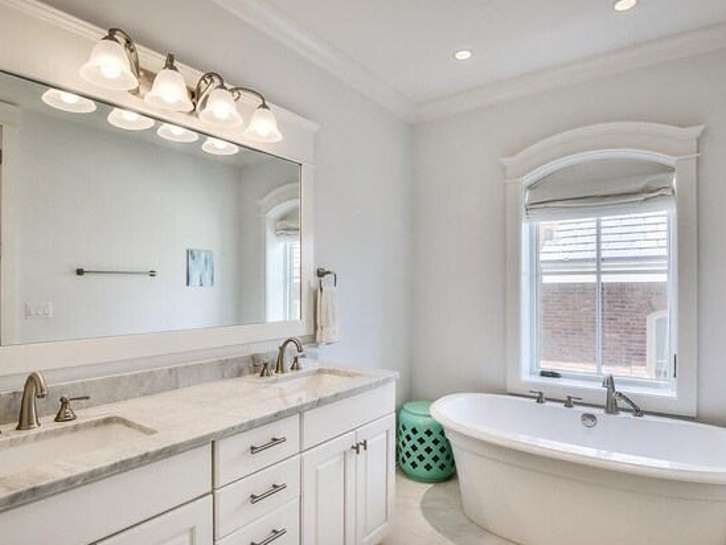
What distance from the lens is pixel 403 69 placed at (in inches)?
115

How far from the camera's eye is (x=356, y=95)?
2.97m

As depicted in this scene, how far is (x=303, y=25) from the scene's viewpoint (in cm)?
238

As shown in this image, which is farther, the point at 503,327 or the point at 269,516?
the point at 503,327

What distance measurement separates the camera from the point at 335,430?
5.97 ft

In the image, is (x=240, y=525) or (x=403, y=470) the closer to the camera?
(x=240, y=525)

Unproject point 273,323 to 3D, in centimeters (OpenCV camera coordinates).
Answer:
(-49, 28, 230)

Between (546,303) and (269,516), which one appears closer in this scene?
(269,516)

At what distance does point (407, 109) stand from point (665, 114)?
1712mm

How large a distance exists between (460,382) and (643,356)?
1.22 m

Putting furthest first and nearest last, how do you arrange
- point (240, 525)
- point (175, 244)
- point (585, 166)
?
point (585, 166) > point (175, 244) > point (240, 525)

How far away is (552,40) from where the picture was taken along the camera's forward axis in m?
2.60

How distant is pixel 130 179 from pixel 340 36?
1.50 meters

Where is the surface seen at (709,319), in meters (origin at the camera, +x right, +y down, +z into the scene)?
(2.00, 0.27, 2.54)

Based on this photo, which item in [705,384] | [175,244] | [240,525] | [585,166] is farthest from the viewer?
[585,166]

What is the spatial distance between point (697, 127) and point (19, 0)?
10.8 feet

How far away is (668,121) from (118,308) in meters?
3.17

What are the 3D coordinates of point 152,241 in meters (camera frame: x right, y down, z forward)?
(-0.90, -0.13, 1.80)

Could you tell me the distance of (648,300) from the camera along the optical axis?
2880mm

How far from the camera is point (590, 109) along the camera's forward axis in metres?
2.90

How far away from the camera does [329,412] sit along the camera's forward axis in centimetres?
179

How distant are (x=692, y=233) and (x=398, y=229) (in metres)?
1.85

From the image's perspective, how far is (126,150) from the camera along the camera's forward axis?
5.63ft
